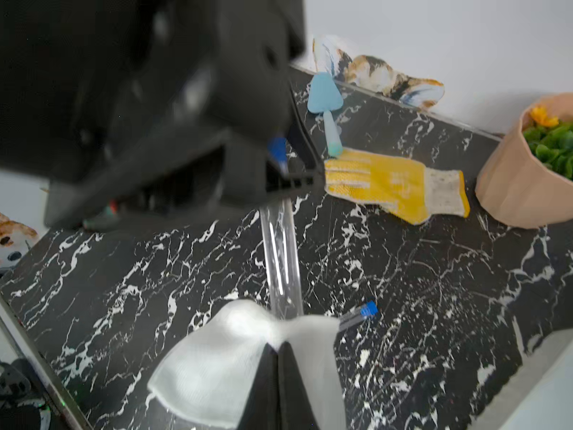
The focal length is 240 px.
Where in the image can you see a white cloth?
[214, 364]

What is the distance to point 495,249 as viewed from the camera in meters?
0.365

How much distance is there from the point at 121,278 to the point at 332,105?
1.633 feet

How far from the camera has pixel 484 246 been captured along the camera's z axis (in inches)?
14.53

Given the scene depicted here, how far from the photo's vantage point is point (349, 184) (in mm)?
417

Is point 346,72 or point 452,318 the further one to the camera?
point 346,72

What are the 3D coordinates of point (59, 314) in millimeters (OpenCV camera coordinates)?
(-378, 155, 385)

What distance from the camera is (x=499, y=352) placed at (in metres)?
0.313

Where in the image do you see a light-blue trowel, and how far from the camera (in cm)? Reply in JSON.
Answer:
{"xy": [323, 100], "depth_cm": 50.3}

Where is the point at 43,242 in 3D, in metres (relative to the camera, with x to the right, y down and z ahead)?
(-0.468, 0.048, 0.446)

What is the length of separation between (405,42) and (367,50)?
0.236 feet

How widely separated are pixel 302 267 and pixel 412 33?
1.370 ft

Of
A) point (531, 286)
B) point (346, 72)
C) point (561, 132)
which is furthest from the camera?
point (346, 72)

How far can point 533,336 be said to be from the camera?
12.53 inches

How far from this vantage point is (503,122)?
0.443 meters

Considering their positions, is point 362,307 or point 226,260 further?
point 226,260

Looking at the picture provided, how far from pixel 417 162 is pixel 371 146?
8.4 cm

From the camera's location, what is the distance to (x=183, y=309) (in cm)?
37.1

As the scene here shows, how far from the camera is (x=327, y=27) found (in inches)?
19.52
